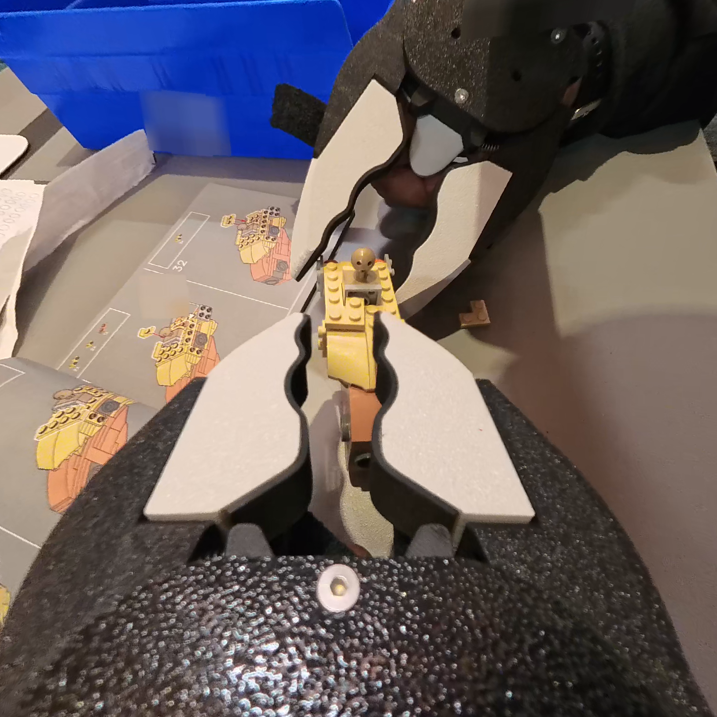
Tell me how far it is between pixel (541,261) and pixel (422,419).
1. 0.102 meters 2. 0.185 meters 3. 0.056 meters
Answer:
2
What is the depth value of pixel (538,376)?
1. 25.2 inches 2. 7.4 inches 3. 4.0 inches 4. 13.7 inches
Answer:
2
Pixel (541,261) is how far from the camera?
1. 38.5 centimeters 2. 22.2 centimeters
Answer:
2
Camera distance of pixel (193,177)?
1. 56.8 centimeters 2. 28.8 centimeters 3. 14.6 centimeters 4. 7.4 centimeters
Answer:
2
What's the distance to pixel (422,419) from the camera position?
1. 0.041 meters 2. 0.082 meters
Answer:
2
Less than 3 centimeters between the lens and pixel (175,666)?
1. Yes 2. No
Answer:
2
